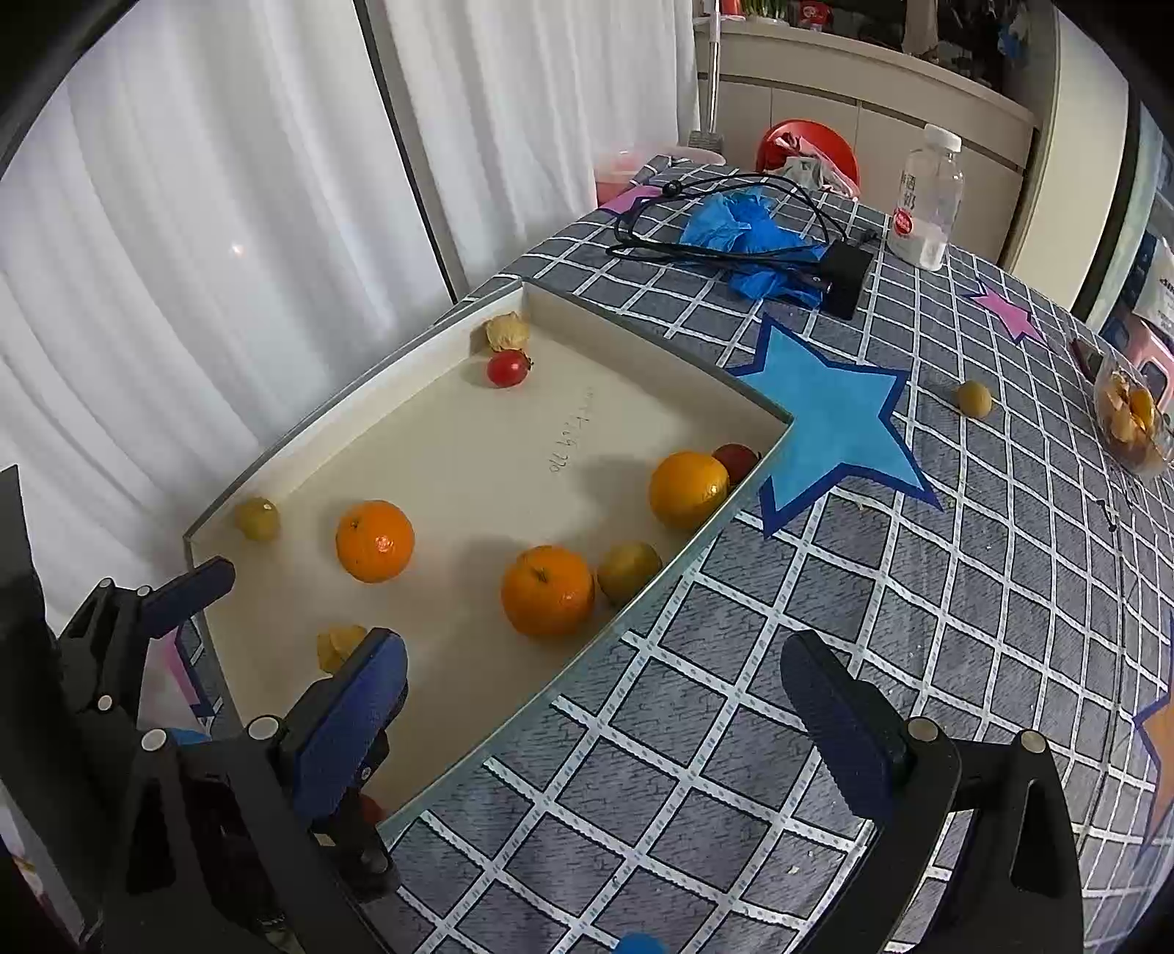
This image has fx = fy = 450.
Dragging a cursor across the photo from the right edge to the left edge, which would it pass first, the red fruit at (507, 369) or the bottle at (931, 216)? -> the bottle
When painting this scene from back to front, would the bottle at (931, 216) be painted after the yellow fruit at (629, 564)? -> no
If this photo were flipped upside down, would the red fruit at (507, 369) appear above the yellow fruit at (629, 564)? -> no
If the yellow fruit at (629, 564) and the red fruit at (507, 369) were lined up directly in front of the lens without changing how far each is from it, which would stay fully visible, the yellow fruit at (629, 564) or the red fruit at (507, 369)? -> the yellow fruit
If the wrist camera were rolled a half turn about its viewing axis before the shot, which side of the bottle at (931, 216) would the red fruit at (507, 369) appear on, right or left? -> right
